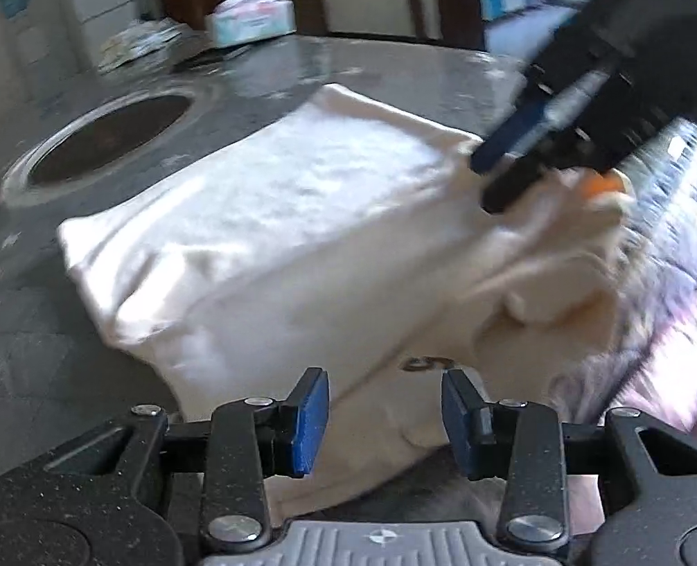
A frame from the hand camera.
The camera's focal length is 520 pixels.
> whether the point at 517,339 is farther from the viewer than the point at 394,437
a. No
b. Yes
b
> whether the point at 15,144 is farther from the viewer than the point at 67,488
a. No
b. Yes
b
> whether the point at 668,199 is farther from the viewer than the point at 477,27
a. No
b. Yes
a
> Where along the depth axis is the point at 584,271, counting from the camera?
a. 9.0 cm
b. 21.1 cm
c. 13.8 cm
d. 32.2 cm
b
> how far is it the point at 15,144 to the point at 517,339
a. 122.8 cm
b. 83.7 cm
c. 57.0 cm
b
> How far off is the point at 67,488 from the point at 477,27?
a. 273.2 cm
b. 169.1 cm
a
